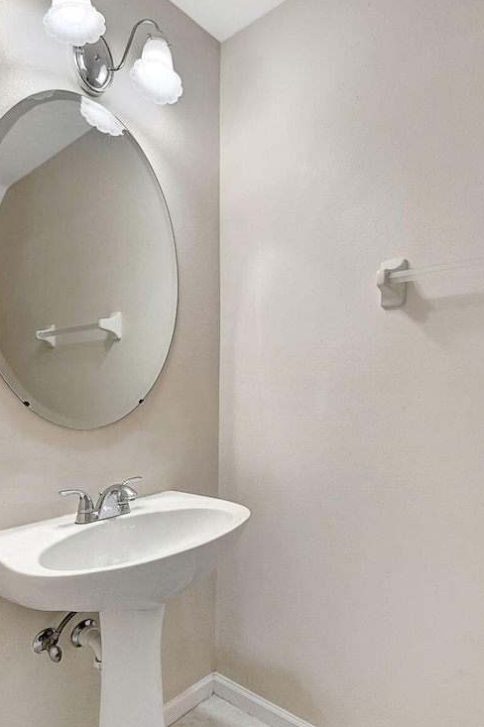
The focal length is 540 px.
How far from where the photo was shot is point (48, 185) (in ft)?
4.58

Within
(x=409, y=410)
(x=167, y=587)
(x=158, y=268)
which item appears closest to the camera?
(x=167, y=587)

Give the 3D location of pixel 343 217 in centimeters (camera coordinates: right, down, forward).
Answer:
(28, -41, 152)

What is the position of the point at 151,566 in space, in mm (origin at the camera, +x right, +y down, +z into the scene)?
(-183, 411, 1081)

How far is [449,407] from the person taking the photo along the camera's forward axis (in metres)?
1.30

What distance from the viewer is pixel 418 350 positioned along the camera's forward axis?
1.36m

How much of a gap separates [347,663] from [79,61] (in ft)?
5.73

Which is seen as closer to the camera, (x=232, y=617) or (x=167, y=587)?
(x=167, y=587)

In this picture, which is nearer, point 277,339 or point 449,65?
point 449,65

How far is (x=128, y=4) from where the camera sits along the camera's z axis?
5.28 feet

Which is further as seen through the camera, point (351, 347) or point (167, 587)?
point (351, 347)

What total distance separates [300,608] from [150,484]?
0.58 metres

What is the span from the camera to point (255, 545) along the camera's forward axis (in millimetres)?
1707

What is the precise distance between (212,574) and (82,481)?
644 millimetres

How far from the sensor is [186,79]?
69.6 inches

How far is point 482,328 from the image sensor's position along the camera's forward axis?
125 cm

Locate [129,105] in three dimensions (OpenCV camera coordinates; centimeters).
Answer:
(-32, -73, 159)

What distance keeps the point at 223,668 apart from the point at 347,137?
5.61 ft

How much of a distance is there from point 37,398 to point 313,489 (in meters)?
0.80

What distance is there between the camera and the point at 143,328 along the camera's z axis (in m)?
1.59

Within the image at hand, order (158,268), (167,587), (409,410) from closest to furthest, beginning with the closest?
1. (167,587)
2. (409,410)
3. (158,268)

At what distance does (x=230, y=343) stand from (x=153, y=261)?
1.23ft

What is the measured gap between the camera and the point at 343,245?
59.9 inches
